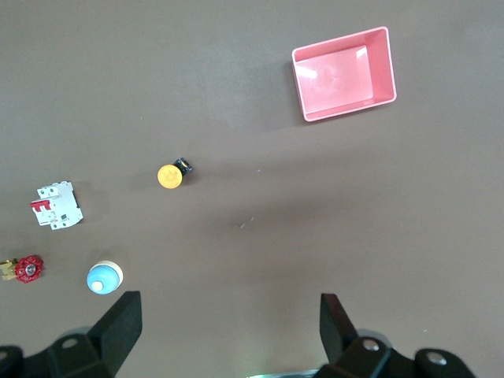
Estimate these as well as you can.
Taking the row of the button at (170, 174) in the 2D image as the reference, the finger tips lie below it.
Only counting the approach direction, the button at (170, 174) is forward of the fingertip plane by 33.3 cm.
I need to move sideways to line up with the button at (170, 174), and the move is 12.0 cm to the left.
